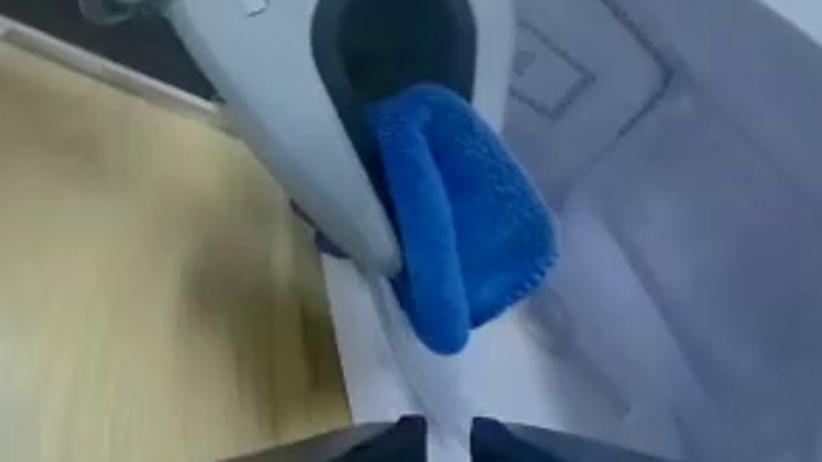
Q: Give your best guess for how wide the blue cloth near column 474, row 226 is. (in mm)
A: About 44 millimetres, judging by the image.
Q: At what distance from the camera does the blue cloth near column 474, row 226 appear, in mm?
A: Close to 136 millimetres.
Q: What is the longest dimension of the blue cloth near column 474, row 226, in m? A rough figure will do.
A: 0.08 metres.
